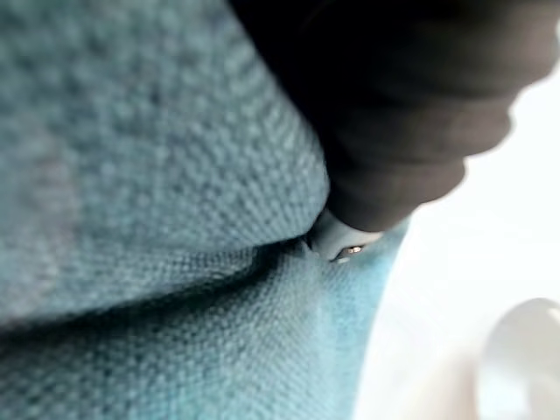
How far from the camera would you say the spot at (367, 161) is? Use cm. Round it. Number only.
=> 7
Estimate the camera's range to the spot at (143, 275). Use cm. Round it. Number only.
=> 6
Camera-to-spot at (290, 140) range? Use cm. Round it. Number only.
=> 6
